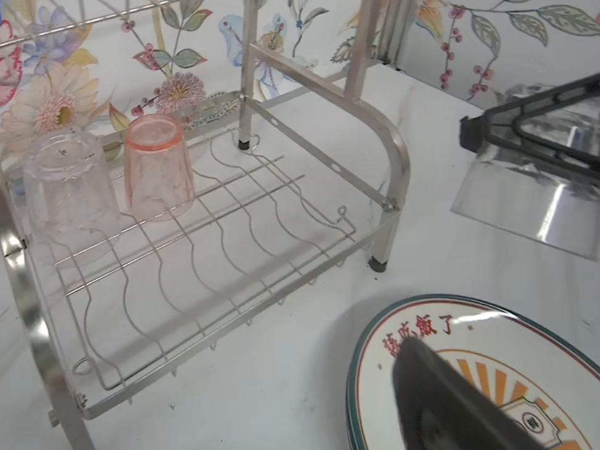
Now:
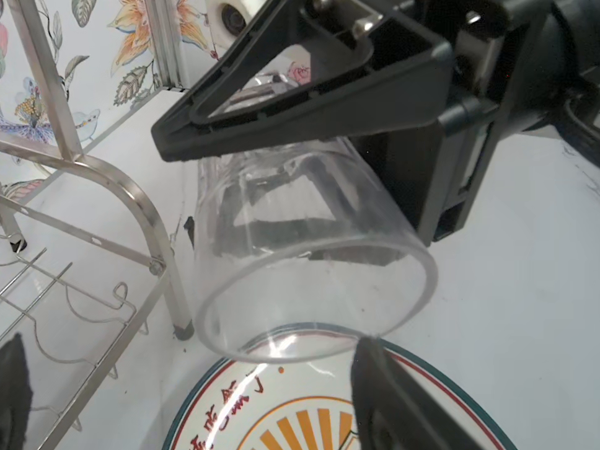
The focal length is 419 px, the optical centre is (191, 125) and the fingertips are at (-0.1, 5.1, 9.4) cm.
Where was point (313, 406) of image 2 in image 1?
[493, 365]
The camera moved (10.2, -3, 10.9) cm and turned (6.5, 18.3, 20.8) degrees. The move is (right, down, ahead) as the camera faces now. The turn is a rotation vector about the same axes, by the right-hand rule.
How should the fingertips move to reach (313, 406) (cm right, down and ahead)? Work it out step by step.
Same point in image 1: (493, 365)
Lens distortion: small
With the camera's turn undone = (493, 365) rotated by (-6.5, -18.3, -20.8) degrees = (396, 293)
Parallax in y = 293 − 406 = -113 px
Pixels from centre = 293 − 125 = 168 px
Depth = (focal length × move down − pixels from centre × move ahead) ÷ parallax = (419 × (-3) − 168 × 10.9) ÷ (-113) = (-1257 − 1831.2) ÷ (-113) = -3088.2 ÷ (-113) = 27.3 cm
Right of the camera ≈ 8.0 cm
Down from the camera ≈ 17.1 cm
From the fingertips = (right, down, depth) − fingertips = (8.0, 17.1, 27.3) − (-0.1, 5.1, 9.4) = (8.1, 12.0, 17.9) cm
Between the fingers? no
